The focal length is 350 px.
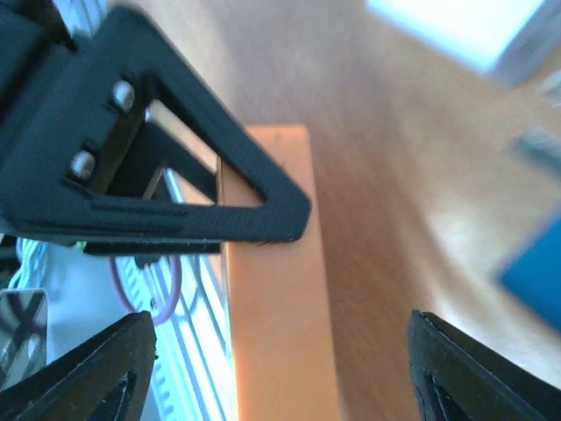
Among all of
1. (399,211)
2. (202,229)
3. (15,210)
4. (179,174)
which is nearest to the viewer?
(15,210)

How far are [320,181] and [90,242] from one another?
10.4cm

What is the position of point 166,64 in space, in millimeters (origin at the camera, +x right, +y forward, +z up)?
(-31, 94, 39)

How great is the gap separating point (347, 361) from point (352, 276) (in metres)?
0.04

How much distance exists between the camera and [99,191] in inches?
3.74

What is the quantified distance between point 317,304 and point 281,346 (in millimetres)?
17

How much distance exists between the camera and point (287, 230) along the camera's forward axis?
4.17 inches

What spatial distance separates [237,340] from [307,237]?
0.125ft

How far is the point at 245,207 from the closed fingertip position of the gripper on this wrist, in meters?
0.04

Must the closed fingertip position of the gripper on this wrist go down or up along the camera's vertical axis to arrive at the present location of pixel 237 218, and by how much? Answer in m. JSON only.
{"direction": "up", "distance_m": 0.031}

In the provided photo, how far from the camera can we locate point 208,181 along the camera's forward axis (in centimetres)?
16.4

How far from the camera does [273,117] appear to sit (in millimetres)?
186

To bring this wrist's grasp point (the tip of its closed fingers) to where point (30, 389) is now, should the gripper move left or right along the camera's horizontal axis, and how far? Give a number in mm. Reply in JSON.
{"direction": "left", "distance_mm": 41}

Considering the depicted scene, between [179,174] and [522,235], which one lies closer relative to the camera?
[522,235]

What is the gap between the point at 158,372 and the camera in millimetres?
286

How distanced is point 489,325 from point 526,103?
71 millimetres

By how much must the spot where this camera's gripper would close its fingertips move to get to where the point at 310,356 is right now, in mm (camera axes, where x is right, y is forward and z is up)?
(9, 10, -12)

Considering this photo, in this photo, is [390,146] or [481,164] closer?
[481,164]

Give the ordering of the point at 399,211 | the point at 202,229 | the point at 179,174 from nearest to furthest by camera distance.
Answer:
1. the point at 202,229
2. the point at 399,211
3. the point at 179,174

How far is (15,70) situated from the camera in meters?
0.08

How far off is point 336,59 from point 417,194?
7.2 centimetres

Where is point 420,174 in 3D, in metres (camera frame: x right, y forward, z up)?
(0.053, 0.129, 0.012)

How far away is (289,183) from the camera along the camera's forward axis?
10.9 centimetres

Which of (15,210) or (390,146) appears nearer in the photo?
(15,210)

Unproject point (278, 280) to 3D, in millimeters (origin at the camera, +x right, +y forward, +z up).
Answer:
(0, 108, -23)

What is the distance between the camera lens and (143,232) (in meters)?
0.09

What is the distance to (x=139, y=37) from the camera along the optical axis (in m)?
0.09
